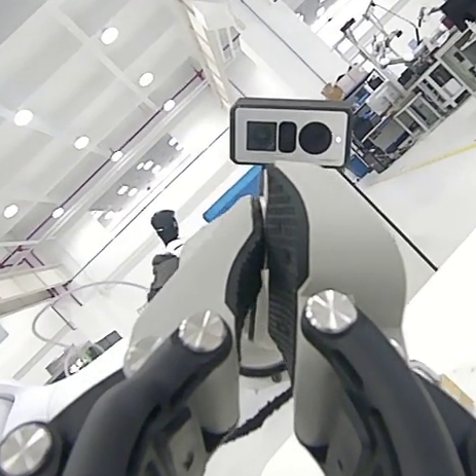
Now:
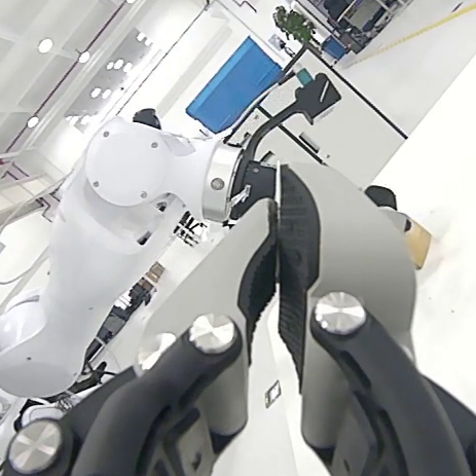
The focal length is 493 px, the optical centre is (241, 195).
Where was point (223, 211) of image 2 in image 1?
hidden
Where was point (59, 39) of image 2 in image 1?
[95, 138]
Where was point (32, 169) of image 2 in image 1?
[49, 258]
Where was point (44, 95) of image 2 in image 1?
[73, 188]
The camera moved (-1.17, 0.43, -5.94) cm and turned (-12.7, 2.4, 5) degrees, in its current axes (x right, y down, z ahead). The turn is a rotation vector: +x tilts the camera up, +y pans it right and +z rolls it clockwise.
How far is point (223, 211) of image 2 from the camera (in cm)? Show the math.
In image 1: hidden, so can't triangulate
Depth ≈ 43.9 cm
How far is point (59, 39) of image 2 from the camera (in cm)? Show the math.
In image 1: (95, 138)
Lens distortion: small
Corrected for the turn = (95, 138) rotated by (12.7, -2.4, -5) degrees = (55, 36)
Disparity in x = 55 - 59 = -4 px, too small to triangulate
Depth ≈ 607.8 cm
